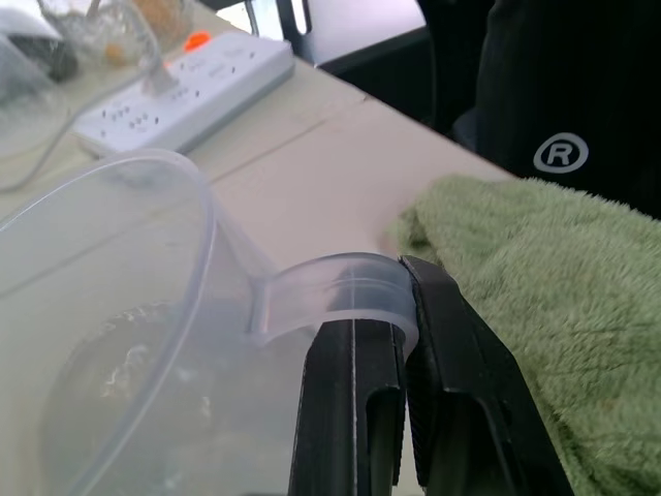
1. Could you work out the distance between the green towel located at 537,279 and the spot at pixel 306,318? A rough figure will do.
12 cm
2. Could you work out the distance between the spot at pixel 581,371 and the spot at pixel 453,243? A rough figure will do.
7 cm
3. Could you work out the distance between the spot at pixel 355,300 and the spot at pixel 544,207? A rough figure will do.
14 cm
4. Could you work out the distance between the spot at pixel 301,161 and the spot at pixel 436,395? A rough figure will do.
26 cm
